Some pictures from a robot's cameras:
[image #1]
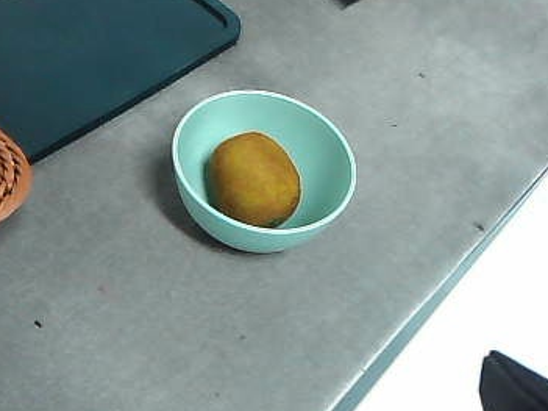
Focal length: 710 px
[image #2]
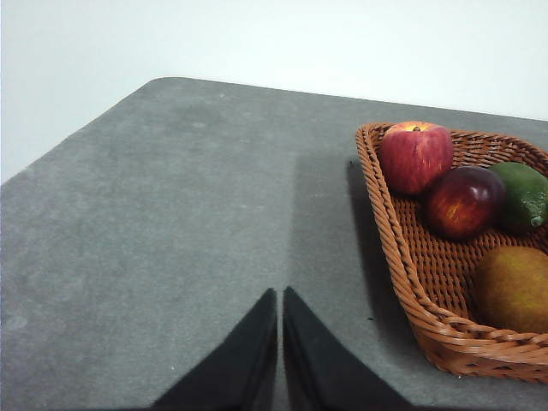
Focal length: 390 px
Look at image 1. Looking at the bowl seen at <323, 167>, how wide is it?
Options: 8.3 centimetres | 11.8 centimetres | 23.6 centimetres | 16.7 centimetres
11.8 centimetres
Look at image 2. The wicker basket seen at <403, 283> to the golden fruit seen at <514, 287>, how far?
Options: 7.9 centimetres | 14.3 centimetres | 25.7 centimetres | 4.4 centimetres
7.9 centimetres
